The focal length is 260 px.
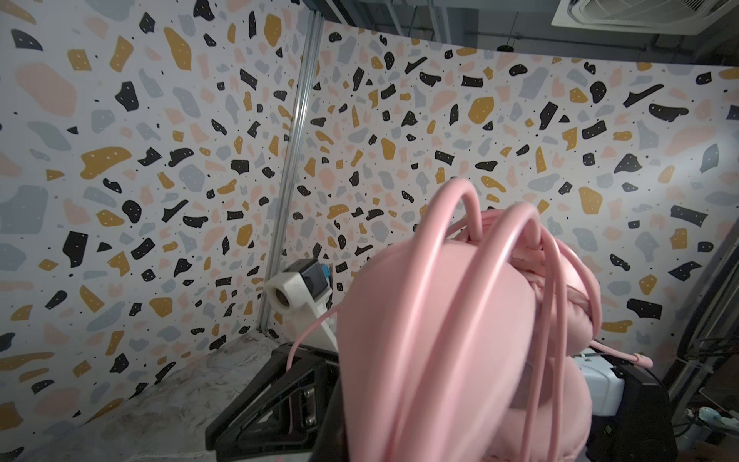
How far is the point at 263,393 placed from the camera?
218mm

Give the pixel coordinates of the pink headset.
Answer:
(440, 340)

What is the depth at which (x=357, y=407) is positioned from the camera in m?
0.068

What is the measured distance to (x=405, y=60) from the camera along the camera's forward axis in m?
0.706

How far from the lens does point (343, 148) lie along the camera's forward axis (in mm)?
784

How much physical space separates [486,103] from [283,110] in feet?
1.819

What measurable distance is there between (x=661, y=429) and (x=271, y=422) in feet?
1.308

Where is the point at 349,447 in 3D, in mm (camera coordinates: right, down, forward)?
(-4, 49, 66)

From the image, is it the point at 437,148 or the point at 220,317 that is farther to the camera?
the point at 220,317

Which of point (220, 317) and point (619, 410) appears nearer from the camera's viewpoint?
point (619, 410)

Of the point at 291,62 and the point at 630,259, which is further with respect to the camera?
the point at 291,62

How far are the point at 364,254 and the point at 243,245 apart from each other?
1.185ft

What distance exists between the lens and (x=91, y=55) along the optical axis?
0.388 m

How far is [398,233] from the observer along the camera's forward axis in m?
0.762

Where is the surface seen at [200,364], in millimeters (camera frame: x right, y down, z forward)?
(-447, 308, 708)

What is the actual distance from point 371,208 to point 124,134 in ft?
1.818

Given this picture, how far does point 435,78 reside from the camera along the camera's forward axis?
0.690 meters

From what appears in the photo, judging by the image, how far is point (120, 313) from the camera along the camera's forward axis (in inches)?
20.66
